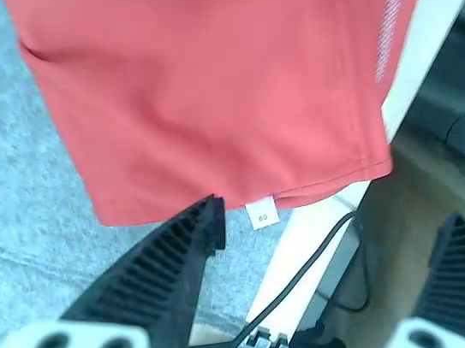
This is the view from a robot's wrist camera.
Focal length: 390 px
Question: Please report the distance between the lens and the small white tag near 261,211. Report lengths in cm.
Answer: 23.6cm

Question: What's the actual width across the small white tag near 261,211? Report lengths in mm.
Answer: 18mm

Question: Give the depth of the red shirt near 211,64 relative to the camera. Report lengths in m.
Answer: 0.210m

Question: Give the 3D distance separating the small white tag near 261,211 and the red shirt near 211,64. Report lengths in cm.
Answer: 9.2cm

